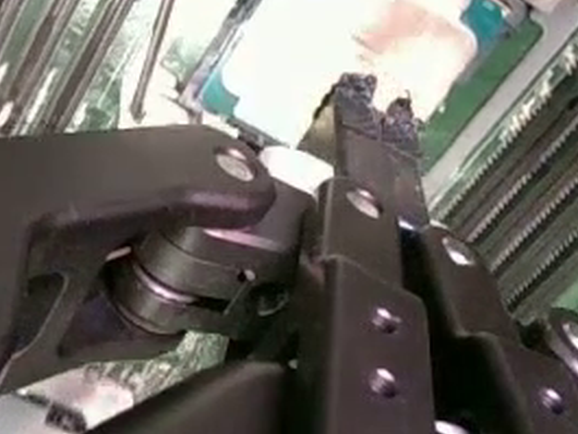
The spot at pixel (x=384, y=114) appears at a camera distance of 15.8 cm.
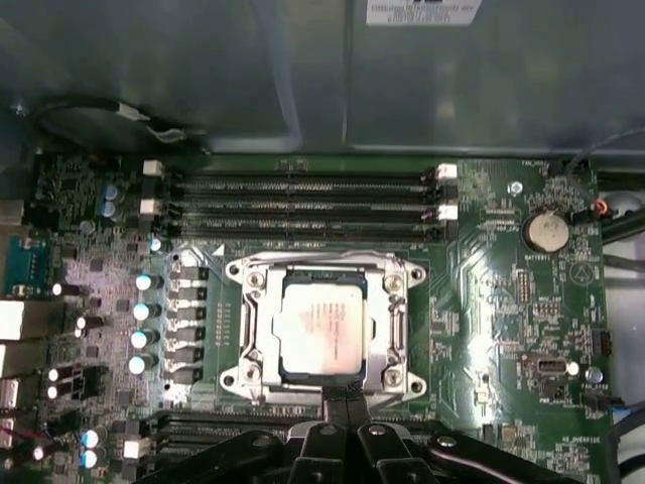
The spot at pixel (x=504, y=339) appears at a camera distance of 20.0 cm.
